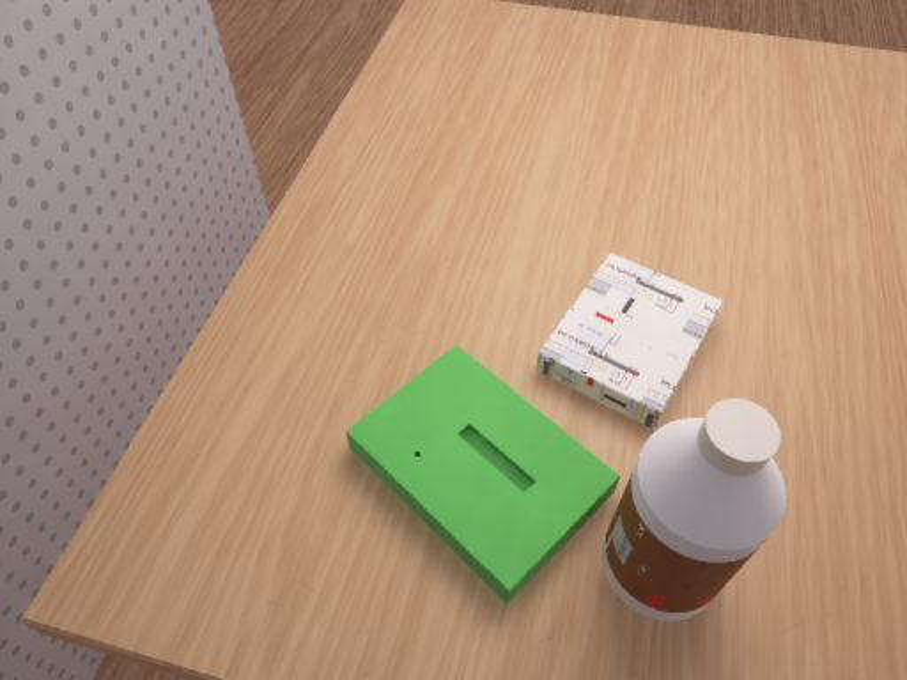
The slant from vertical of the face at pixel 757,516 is 34 deg.
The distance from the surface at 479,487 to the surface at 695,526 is 14.2 cm.
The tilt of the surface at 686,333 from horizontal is 0 deg.
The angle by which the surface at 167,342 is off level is 90 deg.
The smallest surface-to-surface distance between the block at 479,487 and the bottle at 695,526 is 1.2 cm.
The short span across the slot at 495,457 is 1.1 cm.
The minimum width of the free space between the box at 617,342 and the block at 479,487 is 3.5 cm.
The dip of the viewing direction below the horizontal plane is 52 deg.
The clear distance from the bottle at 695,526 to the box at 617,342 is 5.5 cm.
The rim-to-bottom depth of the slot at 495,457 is 0.7 cm.
